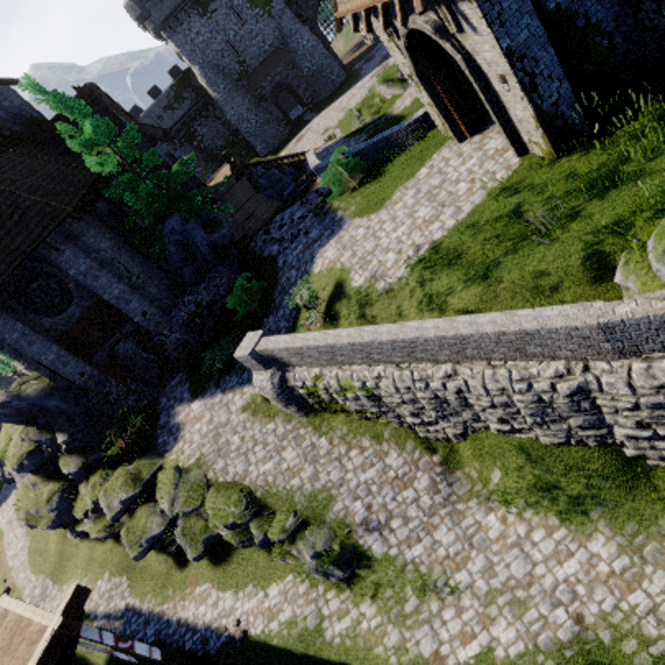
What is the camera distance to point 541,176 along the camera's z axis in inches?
480

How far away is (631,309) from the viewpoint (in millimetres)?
8133

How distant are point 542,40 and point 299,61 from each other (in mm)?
49508

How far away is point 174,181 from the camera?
23937 millimetres

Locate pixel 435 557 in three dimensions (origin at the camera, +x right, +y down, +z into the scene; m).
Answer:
(2.63, 5.68, 12.72)

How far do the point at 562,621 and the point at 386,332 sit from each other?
7.25 meters

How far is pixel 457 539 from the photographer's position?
12.7 m

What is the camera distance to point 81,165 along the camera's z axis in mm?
29748

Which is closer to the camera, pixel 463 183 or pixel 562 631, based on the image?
pixel 562 631

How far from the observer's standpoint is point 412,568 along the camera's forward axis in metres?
12.9

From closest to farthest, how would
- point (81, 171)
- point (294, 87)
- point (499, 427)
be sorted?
point (499, 427)
point (81, 171)
point (294, 87)

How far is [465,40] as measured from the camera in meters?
11.9

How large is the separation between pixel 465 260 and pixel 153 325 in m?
16.2

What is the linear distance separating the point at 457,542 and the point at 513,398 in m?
4.30

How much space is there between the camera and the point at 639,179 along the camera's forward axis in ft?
32.3

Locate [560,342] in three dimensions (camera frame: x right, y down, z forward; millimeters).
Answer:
(4257, 195, 9343)

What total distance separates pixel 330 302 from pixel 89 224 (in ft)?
40.9

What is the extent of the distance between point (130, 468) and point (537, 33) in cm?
2009

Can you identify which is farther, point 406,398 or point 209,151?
point 209,151

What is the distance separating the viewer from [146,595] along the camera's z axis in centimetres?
2058

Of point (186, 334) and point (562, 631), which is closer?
point (562, 631)

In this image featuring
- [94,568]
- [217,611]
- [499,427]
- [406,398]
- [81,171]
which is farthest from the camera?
[81,171]

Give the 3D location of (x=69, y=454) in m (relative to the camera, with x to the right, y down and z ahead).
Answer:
(-11.08, 5.28, 23.64)
